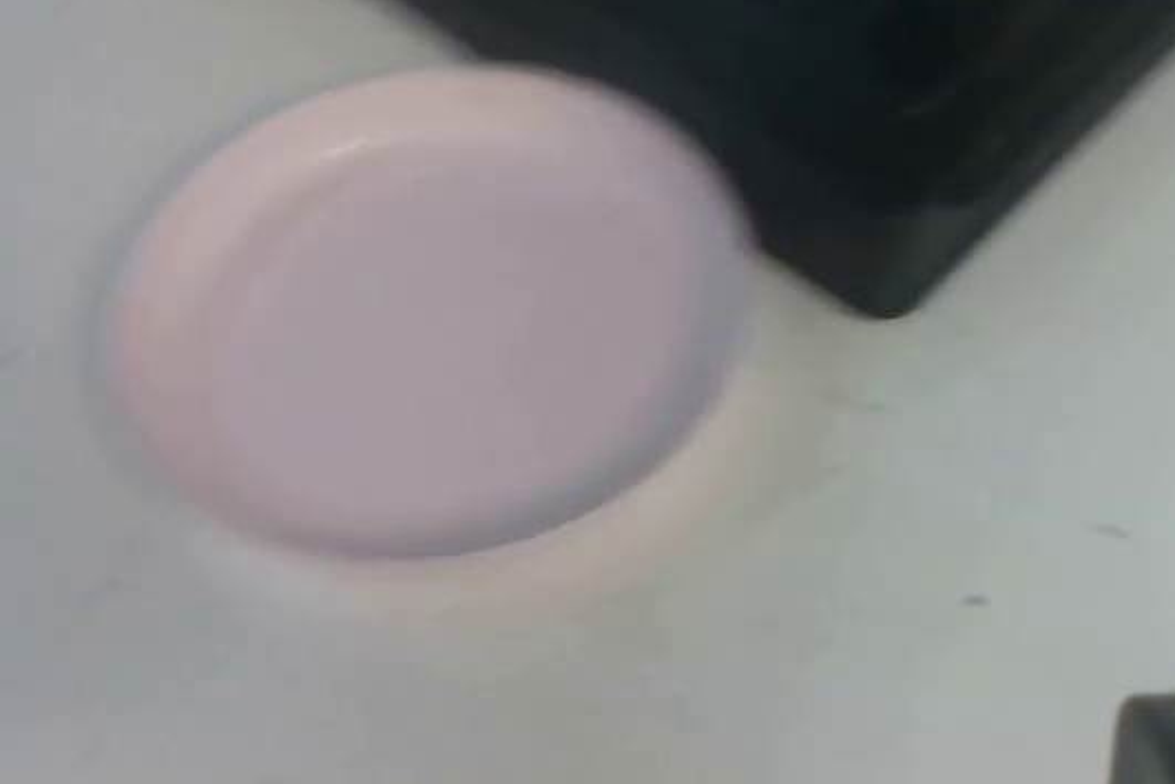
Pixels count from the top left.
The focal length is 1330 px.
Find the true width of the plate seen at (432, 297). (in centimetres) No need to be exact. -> 20
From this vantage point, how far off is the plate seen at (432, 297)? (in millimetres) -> 427
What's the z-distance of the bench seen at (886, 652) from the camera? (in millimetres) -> 365
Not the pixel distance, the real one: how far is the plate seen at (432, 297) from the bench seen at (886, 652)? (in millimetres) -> 184
